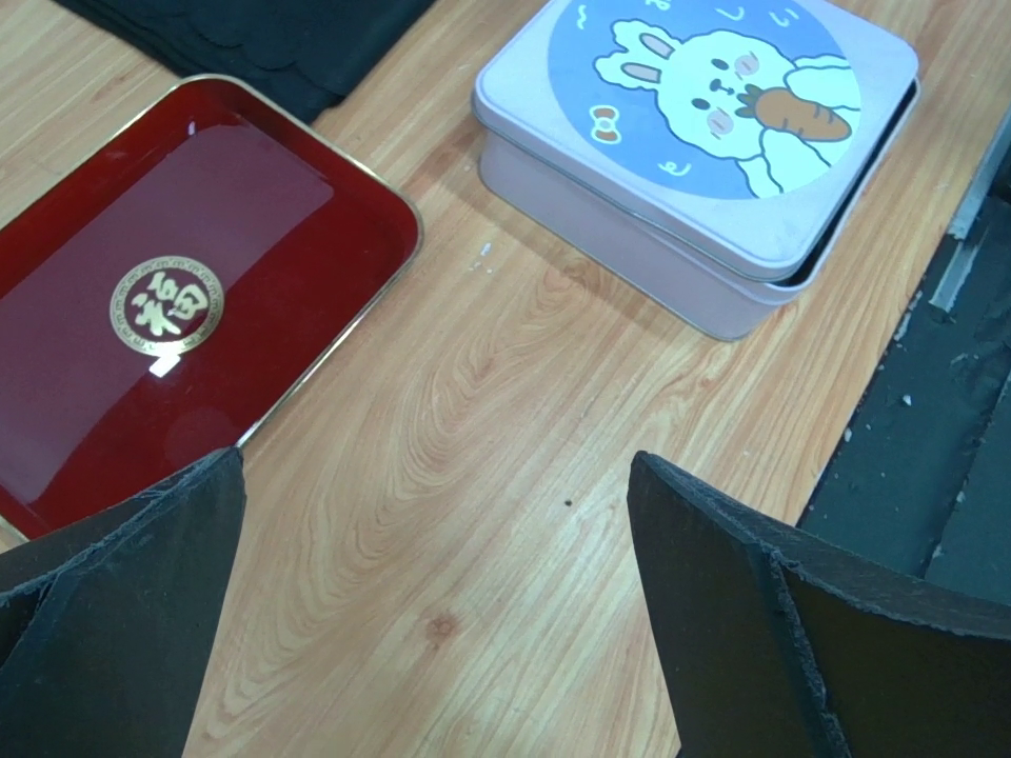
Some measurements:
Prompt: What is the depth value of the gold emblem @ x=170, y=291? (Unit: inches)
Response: I'd estimate 13.6 inches.

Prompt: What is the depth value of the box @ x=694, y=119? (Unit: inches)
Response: I'd estimate 13.3 inches.

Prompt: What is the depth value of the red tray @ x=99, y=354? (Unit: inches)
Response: I'd estimate 13.1 inches.

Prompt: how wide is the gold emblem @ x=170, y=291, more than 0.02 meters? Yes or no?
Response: yes

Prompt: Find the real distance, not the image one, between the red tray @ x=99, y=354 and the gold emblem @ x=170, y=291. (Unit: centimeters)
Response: I get 4.6 centimeters.

